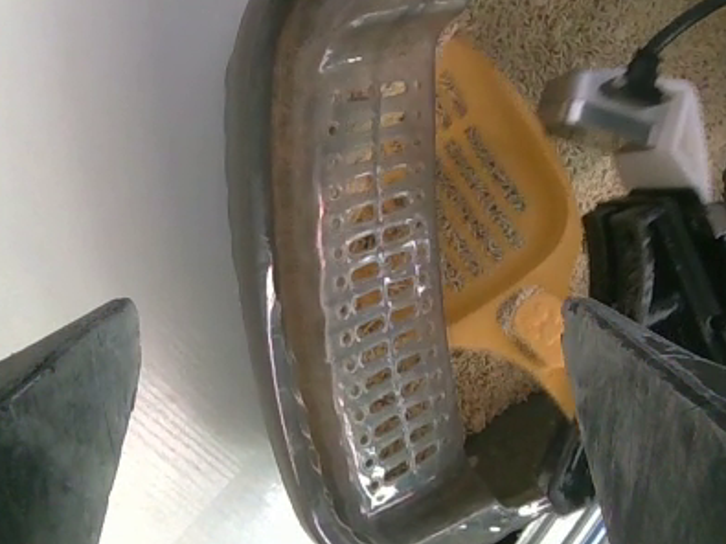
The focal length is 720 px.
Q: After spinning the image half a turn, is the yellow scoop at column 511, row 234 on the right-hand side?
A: no
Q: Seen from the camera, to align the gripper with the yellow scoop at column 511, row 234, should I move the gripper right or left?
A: right
